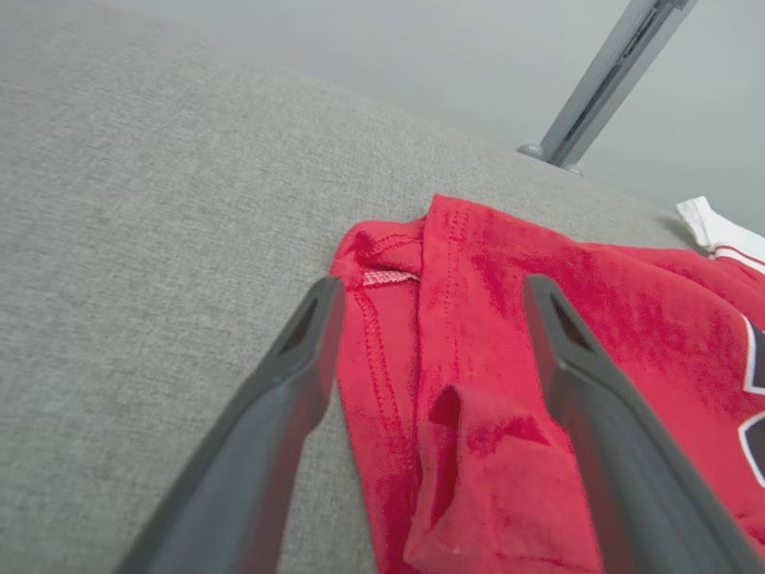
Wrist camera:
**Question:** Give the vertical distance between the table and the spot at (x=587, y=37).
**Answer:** 3.4 centimetres

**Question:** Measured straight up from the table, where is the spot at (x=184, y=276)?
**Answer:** 0.0 centimetres

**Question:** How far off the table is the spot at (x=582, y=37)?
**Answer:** 3.2 centimetres

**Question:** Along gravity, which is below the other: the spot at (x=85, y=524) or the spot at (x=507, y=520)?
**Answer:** the spot at (x=85, y=524)

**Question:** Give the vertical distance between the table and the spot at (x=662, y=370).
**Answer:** 1.5 centimetres

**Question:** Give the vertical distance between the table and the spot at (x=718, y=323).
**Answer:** 3.9 centimetres

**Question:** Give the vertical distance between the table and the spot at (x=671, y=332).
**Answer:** 2.8 centimetres

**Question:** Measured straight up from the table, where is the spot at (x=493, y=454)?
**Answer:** 3.1 centimetres

